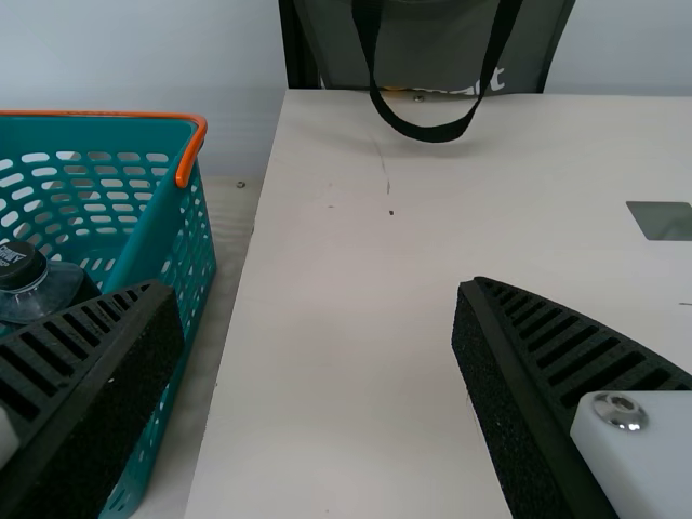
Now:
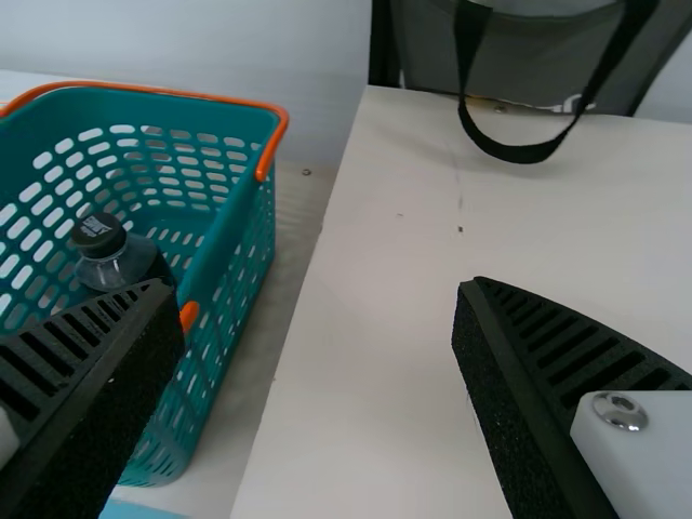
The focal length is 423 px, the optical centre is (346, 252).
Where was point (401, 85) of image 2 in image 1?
[321, 87]
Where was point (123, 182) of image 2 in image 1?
[45, 213]
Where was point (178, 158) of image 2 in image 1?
[102, 182]
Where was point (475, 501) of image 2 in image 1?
[431, 469]
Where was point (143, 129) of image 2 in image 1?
[58, 155]
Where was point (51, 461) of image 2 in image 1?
on the gripper
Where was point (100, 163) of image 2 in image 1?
[14, 196]
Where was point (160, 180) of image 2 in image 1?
[85, 207]
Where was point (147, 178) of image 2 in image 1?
[71, 207]
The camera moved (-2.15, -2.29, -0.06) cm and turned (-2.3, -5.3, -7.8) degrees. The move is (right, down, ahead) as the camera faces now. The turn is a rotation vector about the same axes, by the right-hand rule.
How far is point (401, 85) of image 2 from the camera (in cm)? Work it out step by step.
In image 1: (321, 87)
Lens distortion: small
Corrected for the turn = (321, 87) rotated by (2.3, 5.3, 7.8) degrees = (384, 68)
Shift in x = 384 - 401 = -17 px
Pixels from centre = 384 - 346 = 38 px
Depth = (focal length * move right - pixels from centre * move ahead) / shift = (423 * (-2.15) - 38 * (-0.06)) / (-17) = (-909.45 - (-2.28)) / (-17) = -907.17 / (-17) = 53.4 cm
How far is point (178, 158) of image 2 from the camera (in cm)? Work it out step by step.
In image 1: (102, 182)
Lens distortion: small
Corrected for the turn = (102, 182) rotated by (2.3, 5.3, 7.8) degrees = (162, 139)
Shift in y = 139 - 158 = -19 px
Pixels from centre = 139 - 252 = -113 px
Depth = (focal length * move down - pixels from centre * move ahead) / shift = (423 * (-2.29) - (-113) * (-0.06)) / (-19) = (-968.67 - 6.78) / (-19) = -975.45 / (-19) = 51.3 cm
